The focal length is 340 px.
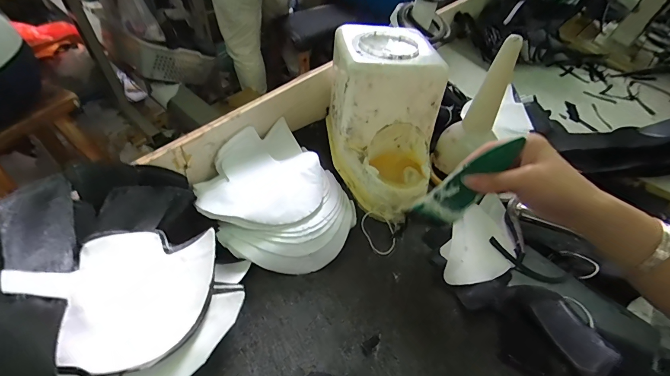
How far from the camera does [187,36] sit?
4.846ft

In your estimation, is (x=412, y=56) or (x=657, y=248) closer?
(x=657, y=248)

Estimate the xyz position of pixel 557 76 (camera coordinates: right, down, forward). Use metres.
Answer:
(0.492, -0.248, 0.762)

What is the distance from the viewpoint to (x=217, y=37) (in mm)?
1621

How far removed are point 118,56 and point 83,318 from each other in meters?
1.471

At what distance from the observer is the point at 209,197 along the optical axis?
43.1 cm

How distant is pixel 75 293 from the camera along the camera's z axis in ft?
1.011

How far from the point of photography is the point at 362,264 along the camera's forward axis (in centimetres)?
41.6

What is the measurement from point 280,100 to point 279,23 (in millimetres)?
1220

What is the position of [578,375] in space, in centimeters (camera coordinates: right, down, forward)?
(24.2, 18.7, 34.1)

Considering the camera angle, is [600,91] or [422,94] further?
[600,91]

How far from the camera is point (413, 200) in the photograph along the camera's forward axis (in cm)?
41.5

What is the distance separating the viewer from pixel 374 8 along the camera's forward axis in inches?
65.09

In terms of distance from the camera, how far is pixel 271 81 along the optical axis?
1803mm

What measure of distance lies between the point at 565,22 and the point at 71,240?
110.3 centimetres

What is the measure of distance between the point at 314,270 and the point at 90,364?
218mm

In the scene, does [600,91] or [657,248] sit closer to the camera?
[657,248]

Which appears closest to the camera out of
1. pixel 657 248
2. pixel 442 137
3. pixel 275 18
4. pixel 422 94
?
pixel 657 248

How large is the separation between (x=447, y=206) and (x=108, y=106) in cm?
178.6

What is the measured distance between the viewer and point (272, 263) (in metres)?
0.386

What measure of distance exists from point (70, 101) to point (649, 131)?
134.9cm

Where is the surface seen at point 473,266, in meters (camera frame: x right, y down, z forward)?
(0.169, 0.096, 0.419)

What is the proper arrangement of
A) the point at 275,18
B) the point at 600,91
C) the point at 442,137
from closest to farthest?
the point at 442,137, the point at 600,91, the point at 275,18
